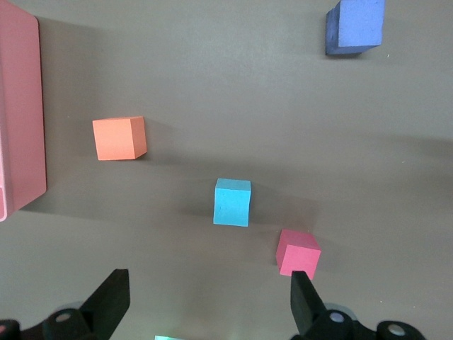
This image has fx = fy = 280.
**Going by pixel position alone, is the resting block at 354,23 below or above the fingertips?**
Above.

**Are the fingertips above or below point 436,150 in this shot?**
Below.

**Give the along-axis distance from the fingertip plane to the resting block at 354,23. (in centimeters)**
22.7 cm.

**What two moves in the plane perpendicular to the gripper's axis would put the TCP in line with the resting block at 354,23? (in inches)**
Right: 7.1 in / up: 9.7 in.

